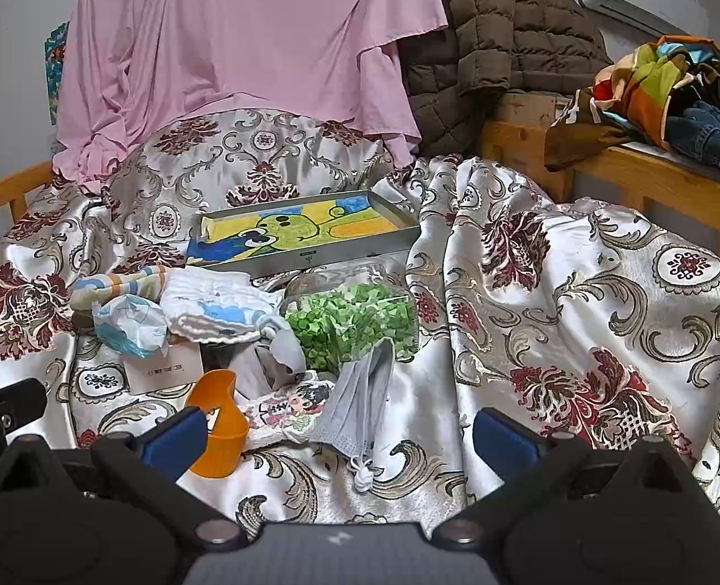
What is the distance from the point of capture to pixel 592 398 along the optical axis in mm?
323

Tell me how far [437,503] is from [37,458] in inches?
9.82

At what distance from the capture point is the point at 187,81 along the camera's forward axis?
1136mm

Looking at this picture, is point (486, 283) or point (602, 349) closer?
point (602, 349)

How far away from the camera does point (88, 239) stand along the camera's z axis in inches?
21.13

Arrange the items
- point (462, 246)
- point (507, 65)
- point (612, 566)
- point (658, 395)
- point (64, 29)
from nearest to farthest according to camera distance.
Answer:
1. point (612, 566)
2. point (658, 395)
3. point (462, 246)
4. point (507, 65)
5. point (64, 29)

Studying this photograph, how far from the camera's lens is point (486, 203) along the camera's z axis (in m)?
0.670

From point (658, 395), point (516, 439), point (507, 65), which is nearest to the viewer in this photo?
point (516, 439)

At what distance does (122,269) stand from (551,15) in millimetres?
1156

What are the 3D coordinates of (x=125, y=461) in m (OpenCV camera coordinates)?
(-0.048, 0.034, 0.070)

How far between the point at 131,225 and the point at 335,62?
0.839m

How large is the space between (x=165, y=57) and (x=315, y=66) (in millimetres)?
495

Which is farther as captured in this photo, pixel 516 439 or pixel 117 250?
pixel 117 250

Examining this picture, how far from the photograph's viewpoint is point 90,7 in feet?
3.046

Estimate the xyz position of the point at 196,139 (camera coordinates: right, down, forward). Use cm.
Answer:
(-37.7, -36.2, 87.3)

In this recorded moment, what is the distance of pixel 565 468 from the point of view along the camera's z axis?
0.234ft

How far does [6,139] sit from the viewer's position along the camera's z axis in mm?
1074

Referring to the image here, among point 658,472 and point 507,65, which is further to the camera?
point 507,65

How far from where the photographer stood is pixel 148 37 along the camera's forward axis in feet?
3.366

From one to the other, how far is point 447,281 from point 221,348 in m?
0.276

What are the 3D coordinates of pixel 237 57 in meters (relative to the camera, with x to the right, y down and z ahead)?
(-0.370, -0.735, 1.105)

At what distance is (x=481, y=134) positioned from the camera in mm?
935

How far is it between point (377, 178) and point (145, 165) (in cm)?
53.1
